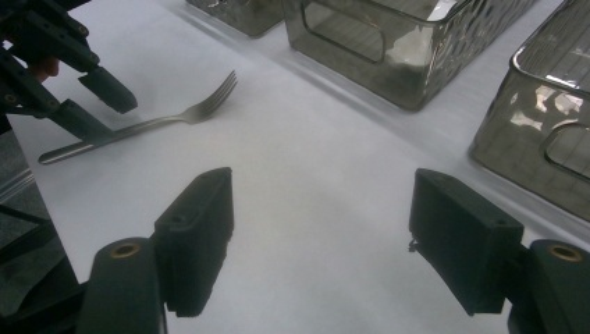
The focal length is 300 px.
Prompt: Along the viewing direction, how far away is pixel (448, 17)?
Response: Roughly 17 centimetres.

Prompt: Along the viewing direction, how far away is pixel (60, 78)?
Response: Roughly 33 centimetres.

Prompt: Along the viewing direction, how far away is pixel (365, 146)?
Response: Roughly 23 centimetres.

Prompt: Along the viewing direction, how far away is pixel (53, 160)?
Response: Roughly 26 centimetres.

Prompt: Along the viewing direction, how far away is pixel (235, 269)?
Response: Roughly 19 centimetres.

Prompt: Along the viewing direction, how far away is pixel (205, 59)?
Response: Roughly 32 centimetres.

